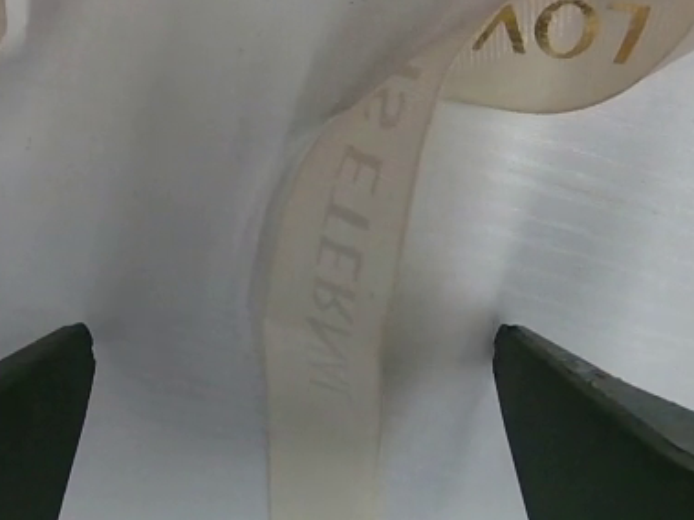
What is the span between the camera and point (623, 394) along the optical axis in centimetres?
10.5

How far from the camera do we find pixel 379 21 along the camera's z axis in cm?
12.0

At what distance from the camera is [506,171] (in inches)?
5.23

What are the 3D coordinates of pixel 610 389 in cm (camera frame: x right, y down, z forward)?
(3.8, 1.9, 10.8)

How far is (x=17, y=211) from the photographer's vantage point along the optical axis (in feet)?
0.437

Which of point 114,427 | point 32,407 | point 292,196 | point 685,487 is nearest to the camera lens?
point 685,487

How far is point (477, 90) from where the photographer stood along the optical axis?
0.124 m

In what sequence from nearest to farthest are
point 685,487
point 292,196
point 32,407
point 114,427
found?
point 685,487
point 32,407
point 292,196
point 114,427

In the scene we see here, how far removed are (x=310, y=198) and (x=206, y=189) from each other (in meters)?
0.020

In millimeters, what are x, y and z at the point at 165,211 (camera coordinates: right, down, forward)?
(-34, -9, 134)

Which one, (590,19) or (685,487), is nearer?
(685,487)

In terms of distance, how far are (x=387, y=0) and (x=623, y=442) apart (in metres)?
0.076

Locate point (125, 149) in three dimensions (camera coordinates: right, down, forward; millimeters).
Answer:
(-40, -20, 128)

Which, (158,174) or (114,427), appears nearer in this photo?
(158,174)

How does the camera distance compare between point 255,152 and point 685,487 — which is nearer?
point 685,487

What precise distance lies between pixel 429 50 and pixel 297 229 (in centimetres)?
4.0

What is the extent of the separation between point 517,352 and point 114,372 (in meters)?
0.083

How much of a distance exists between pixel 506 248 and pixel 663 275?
3.2 cm

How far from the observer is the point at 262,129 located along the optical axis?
127mm

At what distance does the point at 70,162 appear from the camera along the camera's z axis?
0.423 feet

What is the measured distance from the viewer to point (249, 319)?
0.478 ft

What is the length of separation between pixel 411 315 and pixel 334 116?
44 mm

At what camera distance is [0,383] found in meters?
0.105
